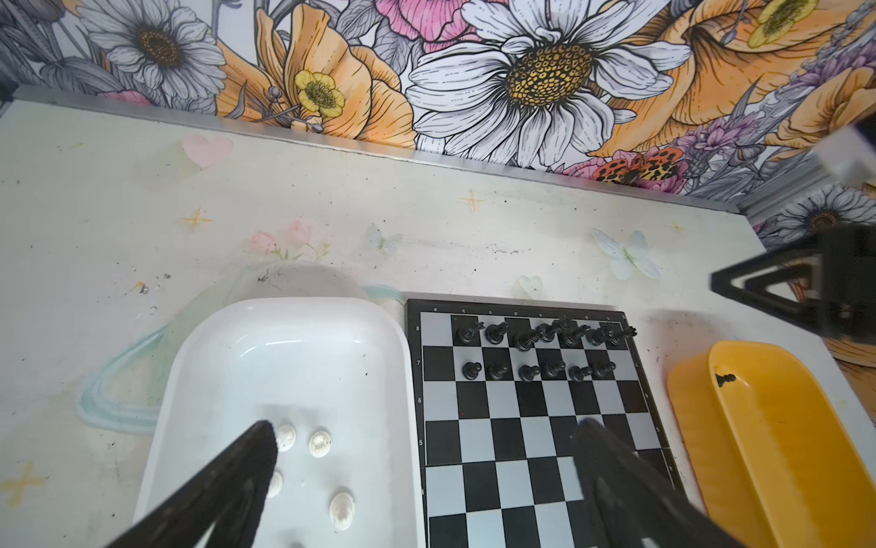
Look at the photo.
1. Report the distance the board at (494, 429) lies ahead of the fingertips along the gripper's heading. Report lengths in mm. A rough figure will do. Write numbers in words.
one hundred thirty-two millimetres
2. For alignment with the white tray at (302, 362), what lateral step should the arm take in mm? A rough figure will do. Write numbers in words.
one hundred thirteen millimetres to the left
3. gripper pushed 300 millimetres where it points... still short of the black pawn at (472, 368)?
no
